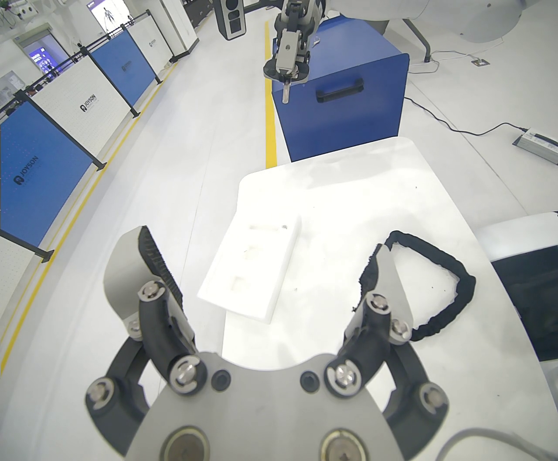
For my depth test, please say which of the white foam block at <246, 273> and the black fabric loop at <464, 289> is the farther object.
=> The white foam block is deeper.
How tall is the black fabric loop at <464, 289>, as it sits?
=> I'd say 27 mm.
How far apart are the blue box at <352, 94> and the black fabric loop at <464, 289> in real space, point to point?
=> Roughly 614 mm.
